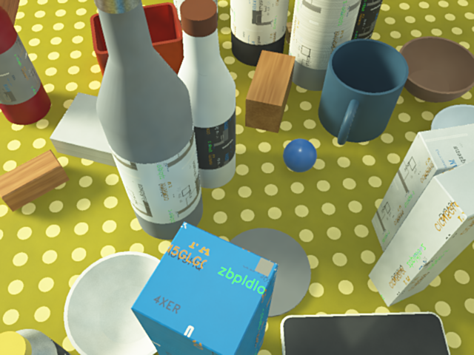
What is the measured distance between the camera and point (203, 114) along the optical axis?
1.462 feet

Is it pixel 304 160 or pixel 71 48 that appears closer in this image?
pixel 304 160

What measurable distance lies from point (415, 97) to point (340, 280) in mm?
277

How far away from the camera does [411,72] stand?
0.654m

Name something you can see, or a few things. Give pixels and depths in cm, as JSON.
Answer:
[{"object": "box", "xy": [428, 236], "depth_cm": 36.9}, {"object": "bowl", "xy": [438, 69], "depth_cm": 65.4}]

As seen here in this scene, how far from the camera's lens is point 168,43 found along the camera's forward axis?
0.598m

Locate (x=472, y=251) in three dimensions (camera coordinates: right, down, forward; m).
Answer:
(0.256, 0.081, 0.517)

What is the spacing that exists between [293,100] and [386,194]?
208mm

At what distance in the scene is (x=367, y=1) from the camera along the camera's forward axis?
61.1cm

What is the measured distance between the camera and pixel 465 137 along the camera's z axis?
1.294 feet

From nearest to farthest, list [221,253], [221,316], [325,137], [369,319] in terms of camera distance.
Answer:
[221,316] < [221,253] < [369,319] < [325,137]

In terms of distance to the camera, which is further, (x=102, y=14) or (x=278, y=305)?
(x=278, y=305)

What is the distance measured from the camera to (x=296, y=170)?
55.3 centimetres

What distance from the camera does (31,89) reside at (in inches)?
22.67

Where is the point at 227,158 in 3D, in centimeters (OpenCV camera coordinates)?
(-1.1, -2.1, 52.1)

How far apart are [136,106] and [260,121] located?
0.264m

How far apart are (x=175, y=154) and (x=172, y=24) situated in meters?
0.330

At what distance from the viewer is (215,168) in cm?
52.6
